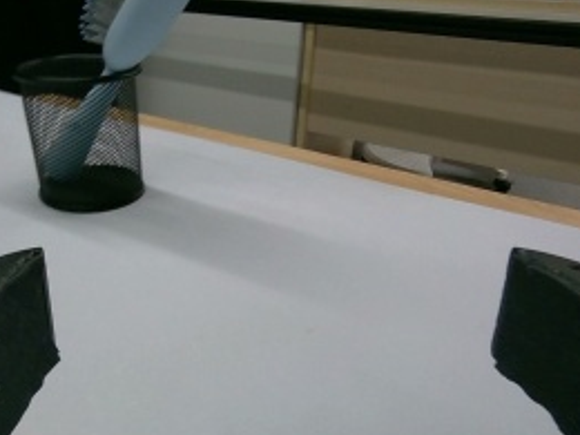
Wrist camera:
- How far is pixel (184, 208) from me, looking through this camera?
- 362 mm
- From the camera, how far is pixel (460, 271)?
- 315 mm
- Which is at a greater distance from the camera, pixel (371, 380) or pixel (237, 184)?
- pixel (237, 184)
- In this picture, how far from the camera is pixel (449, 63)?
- 1358 mm
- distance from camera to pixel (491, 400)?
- 220 mm
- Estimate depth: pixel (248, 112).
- 1626 mm
